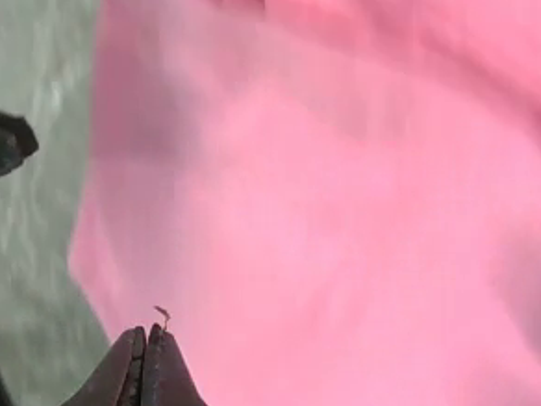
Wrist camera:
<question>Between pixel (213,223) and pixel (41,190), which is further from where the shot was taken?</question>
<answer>Pixel (41,190).</answer>
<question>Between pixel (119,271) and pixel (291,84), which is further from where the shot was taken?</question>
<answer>Pixel (119,271).</answer>
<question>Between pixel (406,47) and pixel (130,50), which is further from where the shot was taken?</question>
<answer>Pixel (130,50).</answer>
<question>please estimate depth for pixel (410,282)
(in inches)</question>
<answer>7.8in.</answer>
